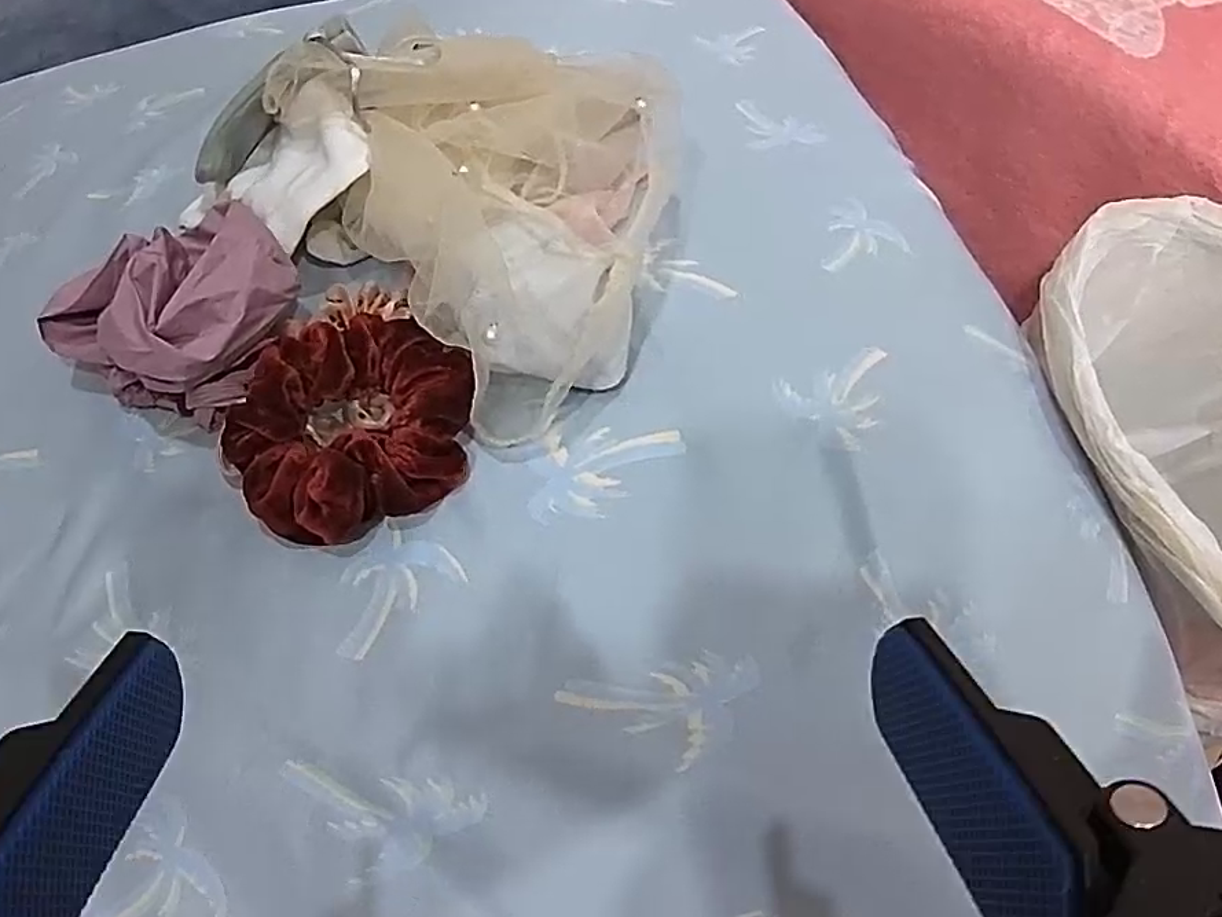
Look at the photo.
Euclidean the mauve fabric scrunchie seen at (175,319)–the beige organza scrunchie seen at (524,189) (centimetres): 12.9
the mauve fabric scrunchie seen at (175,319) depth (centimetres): 27.1
